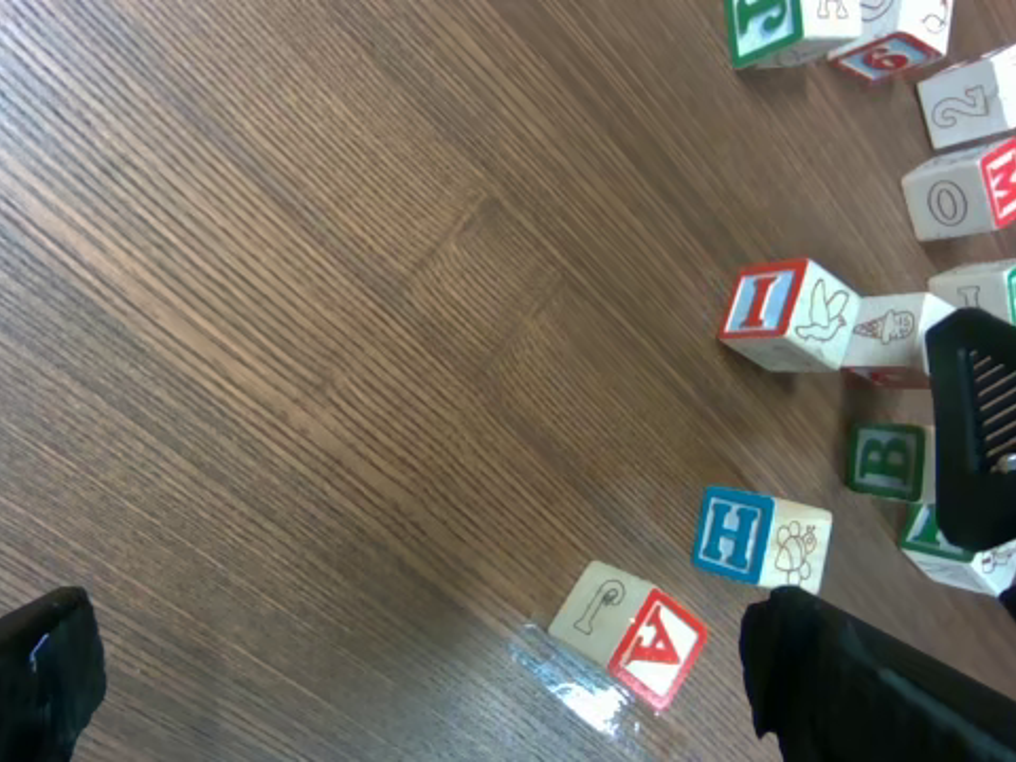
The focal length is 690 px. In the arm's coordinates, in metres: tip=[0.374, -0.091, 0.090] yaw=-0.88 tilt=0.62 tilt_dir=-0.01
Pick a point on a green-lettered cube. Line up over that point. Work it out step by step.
Green-lettered cube: at (890, 454)
Where the gripper would land: (272, 506)
Error right in the image ~ 0.236 m
Error up in the image ~ 0.010 m
Image right, in the arm's axes = (cos(yaw), sin(yaw)) = (cos(-0.88), sin(-0.88)) = (0.637, -0.771)
Image up, in the arm's axes = (-sin(yaw), cos(yaw)) = (0.771, 0.637)
Move = error right * image right + error up * image up = 0.236 * (0.637, -0.771) + 0.010 * (0.771, 0.637) = (0.158, -0.176) m
Goal = tip + move = (0.374, -0.091) + (0.158, -0.176) = (0.532, -0.267) m
Distance to move = sqrt(0.158**2 + (-0.176)**2) = 0.237 m
Lined up before moving (within 0.02 m)? 0.237 >= 0.02, so no
